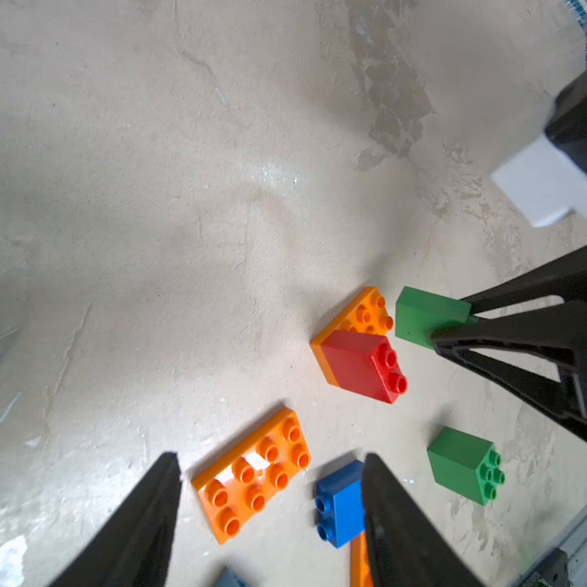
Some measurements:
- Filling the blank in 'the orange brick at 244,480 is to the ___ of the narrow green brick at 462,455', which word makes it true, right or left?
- left
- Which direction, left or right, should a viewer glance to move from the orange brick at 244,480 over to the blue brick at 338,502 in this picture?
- right
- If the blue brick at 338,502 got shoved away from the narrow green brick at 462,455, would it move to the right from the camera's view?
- no
